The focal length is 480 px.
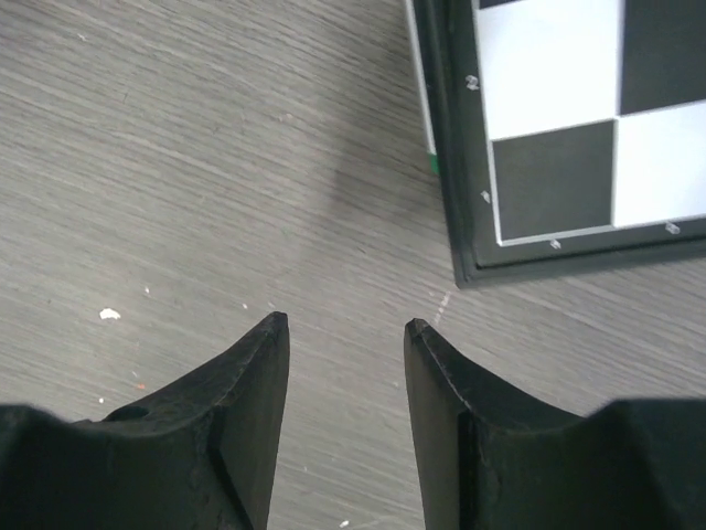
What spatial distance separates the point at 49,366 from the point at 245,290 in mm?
125

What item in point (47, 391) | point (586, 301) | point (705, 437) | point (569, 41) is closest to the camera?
point (705, 437)

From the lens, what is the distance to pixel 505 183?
5.88 inches

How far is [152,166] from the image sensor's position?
0.18 metres

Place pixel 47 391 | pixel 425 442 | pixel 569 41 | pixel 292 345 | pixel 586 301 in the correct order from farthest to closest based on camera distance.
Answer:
1. pixel 47 391
2. pixel 292 345
3. pixel 586 301
4. pixel 569 41
5. pixel 425 442

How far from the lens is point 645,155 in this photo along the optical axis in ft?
0.46

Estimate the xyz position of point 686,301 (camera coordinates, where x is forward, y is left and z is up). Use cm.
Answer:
(18.5, -13.1, -1.5)

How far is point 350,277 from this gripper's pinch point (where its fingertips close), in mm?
50

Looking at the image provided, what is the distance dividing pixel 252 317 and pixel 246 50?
111mm

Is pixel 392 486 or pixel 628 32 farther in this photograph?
pixel 392 486

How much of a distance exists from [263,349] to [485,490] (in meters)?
0.07

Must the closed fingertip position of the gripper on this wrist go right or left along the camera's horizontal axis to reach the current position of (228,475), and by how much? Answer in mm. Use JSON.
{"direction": "left", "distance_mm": 18}

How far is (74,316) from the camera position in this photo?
226 millimetres

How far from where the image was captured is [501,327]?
0.660ft

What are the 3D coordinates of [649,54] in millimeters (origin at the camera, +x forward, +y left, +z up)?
(127, -79, 56)

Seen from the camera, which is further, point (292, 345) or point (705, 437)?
point (292, 345)

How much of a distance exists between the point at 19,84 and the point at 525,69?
17.3 centimetres

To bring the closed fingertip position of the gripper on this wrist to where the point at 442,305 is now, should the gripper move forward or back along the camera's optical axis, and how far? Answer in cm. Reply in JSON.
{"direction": "forward", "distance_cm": 5.0}

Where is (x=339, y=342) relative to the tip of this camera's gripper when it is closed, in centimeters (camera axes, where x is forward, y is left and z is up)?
(6.6, 0.4, -1.5)

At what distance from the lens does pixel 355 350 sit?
8.54 inches

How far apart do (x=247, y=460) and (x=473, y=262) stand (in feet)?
0.34

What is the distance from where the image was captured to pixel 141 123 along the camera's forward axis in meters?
0.17

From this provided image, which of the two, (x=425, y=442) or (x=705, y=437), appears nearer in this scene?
(x=705, y=437)

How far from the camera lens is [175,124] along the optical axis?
0.17m

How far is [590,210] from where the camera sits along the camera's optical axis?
0.493 feet

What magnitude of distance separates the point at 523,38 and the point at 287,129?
0.08m

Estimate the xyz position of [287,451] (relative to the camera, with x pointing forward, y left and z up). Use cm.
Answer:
(25.9, 3.6, -10.2)
